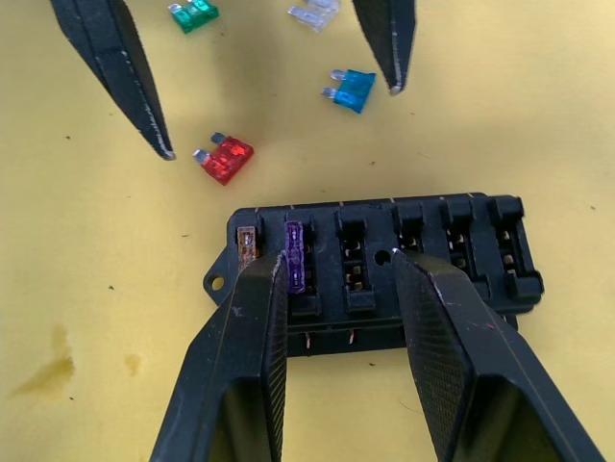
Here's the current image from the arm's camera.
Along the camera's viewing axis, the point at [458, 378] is 2.4in out.
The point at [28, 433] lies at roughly 4.6in from the camera.
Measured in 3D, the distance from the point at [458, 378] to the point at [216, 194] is 4.3in.
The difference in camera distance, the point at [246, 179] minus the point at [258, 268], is 2.4in.
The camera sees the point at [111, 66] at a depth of 3.9in.
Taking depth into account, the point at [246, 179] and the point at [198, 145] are 1.0in apart.
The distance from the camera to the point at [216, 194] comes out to 5.7in.
